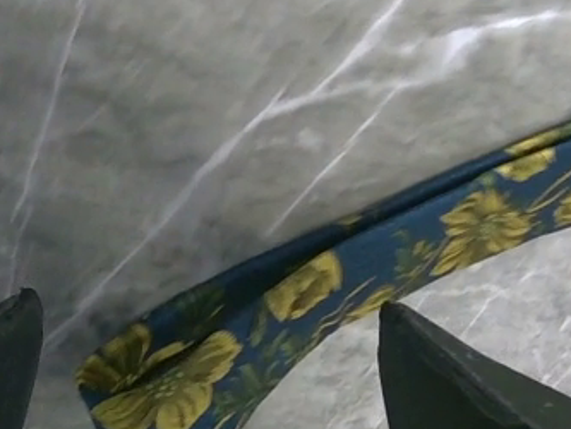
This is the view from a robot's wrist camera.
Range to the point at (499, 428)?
Looks like 8.3 cm.

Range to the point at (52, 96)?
Looks like 15.6 cm.

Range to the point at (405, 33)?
Looks like 19.9 cm.

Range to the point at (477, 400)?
Looks like 9.2 cm.

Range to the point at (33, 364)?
Looks like 14.1 cm.

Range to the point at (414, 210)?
Looks like 20.5 cm.

